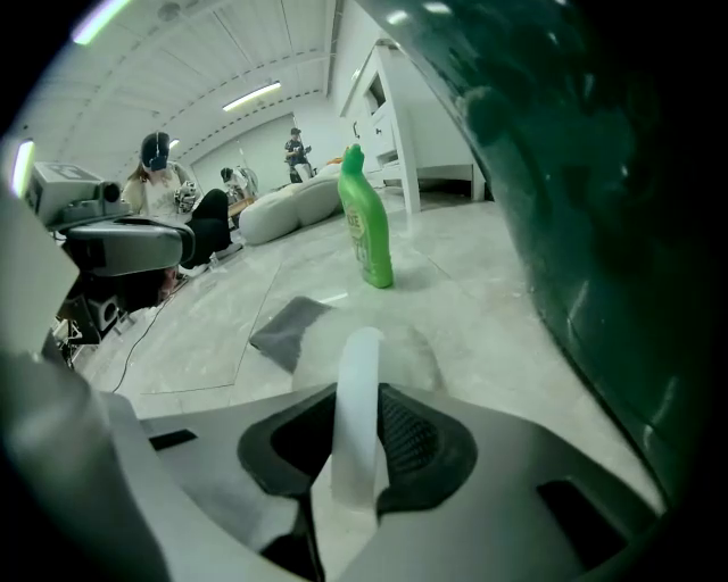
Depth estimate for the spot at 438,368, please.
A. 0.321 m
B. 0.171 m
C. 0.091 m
B.
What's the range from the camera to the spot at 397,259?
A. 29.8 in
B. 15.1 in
B.
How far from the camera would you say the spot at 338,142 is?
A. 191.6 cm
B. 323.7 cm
B.
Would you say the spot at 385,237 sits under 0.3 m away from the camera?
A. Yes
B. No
A.
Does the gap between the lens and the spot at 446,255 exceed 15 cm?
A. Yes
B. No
A.
